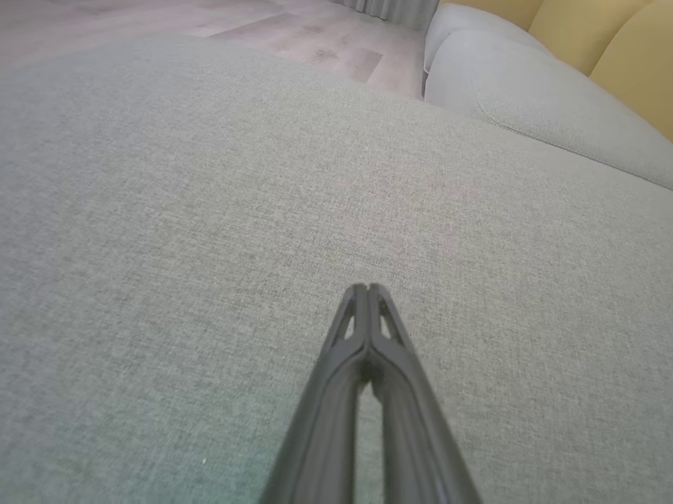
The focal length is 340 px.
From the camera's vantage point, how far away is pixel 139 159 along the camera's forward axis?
0.20 metres

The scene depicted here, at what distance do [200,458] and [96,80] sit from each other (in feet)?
0.88

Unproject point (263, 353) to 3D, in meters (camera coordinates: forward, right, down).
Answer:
(0.133, -0.028, 0.039)

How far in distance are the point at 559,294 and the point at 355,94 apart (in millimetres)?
256

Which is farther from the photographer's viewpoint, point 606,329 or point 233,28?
point 233,28

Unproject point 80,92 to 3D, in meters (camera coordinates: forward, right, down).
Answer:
(0.237, -0.168, -0.105)

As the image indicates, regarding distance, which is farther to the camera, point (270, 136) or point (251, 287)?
point (270, 136)

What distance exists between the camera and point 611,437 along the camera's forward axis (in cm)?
13.0

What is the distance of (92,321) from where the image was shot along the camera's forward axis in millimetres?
131

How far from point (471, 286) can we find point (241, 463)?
0.13 meters

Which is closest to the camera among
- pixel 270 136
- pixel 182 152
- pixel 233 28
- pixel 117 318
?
pixel 117 318

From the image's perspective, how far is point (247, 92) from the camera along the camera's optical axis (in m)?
0.28

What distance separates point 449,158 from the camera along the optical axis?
26.5cm

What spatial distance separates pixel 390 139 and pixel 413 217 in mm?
96

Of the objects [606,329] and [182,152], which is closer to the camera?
[606,329]

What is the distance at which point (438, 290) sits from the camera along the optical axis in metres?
0.17

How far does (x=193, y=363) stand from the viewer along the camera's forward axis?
127 millimetres

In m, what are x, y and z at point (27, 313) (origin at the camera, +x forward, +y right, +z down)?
(0.129, -0.113, 0.022)

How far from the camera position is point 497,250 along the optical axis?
7.62 inches

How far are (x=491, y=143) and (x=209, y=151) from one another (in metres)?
0.24

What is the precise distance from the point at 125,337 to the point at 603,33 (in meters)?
1.88

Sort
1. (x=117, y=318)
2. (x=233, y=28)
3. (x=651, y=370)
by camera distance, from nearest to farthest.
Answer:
(x=117, y=318) < (x=651, y=370) < (x=233, y=28)

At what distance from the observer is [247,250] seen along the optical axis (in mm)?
164
